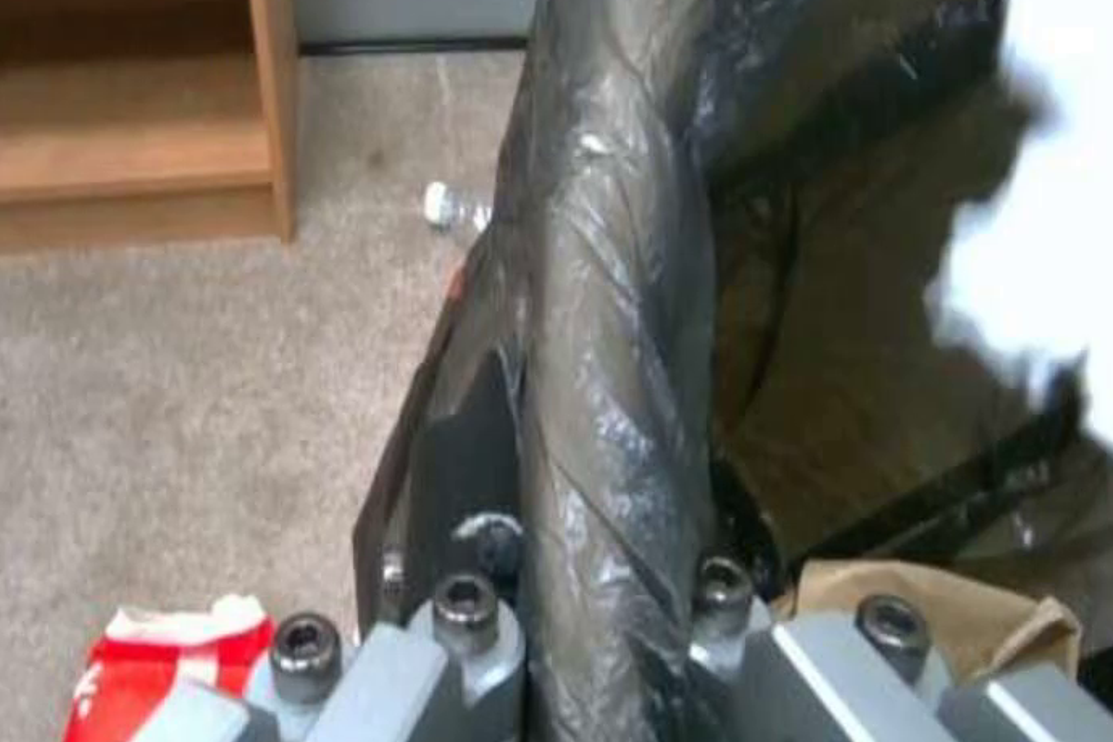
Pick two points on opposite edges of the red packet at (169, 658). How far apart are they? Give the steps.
True size ≈ 13.1 cm
Opposite edges: (70, 716), (260, 606)
Size in the image = √((260 − 70)² + (716 − 606)²) = 220 px
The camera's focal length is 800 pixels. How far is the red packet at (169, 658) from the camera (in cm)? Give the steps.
Depth = focal length × true size ÷ size in the image = 800 × 13.1 ÷ 220 = 47.6 cm
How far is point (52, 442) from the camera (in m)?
0.65
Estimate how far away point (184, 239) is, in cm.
79.5
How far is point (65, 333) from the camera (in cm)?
72.0
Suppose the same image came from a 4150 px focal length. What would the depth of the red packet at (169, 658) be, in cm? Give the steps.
Depth = focal length × true size ÷ size in the image = 4150 × 13.1 ÷ 220 = 247.1 cm
